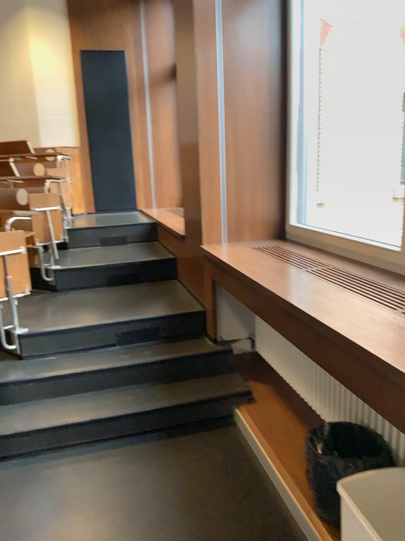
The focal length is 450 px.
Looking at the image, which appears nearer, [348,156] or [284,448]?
[284,448]

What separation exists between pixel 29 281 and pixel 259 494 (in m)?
1.92

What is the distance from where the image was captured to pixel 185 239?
395 centimetres

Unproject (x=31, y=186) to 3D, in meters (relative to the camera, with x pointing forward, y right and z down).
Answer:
(4.09, -1.55, -0.71)

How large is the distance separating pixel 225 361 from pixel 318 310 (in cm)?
144

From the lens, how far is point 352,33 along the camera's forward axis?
3012mm

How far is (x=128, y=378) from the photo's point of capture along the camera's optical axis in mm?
2844

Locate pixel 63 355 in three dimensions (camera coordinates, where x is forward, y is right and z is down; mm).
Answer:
(2951, -909, 593)

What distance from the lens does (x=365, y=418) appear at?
6.61 feet

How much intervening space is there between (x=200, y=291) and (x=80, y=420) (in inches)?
52.3

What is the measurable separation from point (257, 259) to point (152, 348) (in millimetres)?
1005

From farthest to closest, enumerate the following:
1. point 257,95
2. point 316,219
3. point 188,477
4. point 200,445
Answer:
point 316,219
point 257,95
point 200,445
point 188,477

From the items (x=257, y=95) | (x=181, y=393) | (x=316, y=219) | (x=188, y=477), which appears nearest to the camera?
(x=188, y=477)

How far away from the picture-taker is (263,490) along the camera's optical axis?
213 centimetres

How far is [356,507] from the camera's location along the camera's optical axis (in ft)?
4.74

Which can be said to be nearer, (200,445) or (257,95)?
(200,445)

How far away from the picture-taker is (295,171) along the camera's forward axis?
10.3ft

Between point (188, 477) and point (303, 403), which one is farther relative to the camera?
point (303, 403)

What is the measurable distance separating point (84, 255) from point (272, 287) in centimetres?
257

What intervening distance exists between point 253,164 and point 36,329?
1.83 m

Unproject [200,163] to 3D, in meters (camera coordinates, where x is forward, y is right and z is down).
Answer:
(3.12, -0.01, -0.71)

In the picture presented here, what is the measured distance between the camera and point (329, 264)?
2.42 metres

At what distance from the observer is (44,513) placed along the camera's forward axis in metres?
2.04
